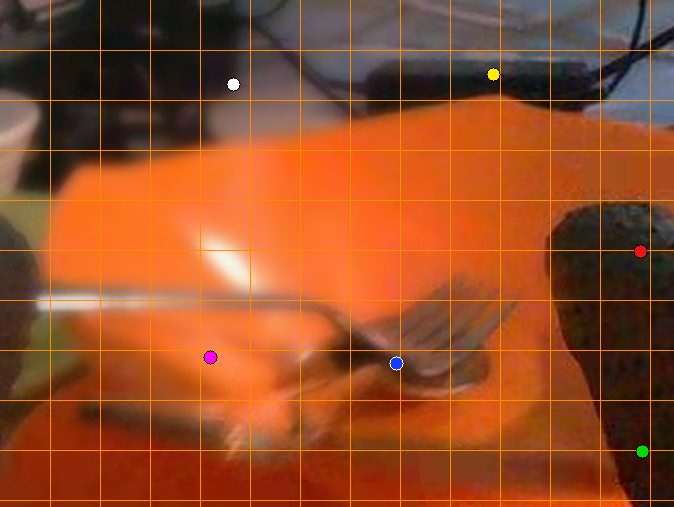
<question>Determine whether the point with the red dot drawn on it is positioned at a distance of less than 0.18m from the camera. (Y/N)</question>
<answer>Y.</answer>
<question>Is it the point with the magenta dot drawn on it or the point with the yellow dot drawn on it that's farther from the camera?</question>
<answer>point with the yellow dot drawn on it</answer>
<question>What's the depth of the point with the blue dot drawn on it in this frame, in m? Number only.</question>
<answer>0.211</answer>
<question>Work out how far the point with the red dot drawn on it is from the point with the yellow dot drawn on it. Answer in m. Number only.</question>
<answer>0.424</answer>
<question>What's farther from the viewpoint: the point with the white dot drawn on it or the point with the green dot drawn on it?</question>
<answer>point with the white dot drawn on it</answer>
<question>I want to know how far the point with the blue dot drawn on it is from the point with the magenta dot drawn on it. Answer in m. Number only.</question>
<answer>0.047</answer>
